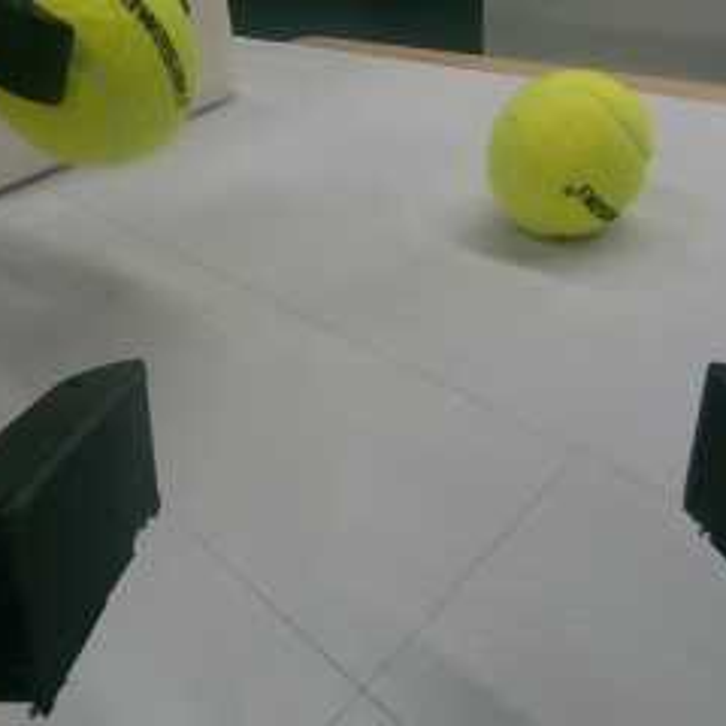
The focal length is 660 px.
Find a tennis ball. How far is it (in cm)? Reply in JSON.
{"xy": [570, 143], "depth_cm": 24.6}
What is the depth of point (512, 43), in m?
1.753
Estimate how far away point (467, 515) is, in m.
0.178
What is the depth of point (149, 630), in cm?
16.1
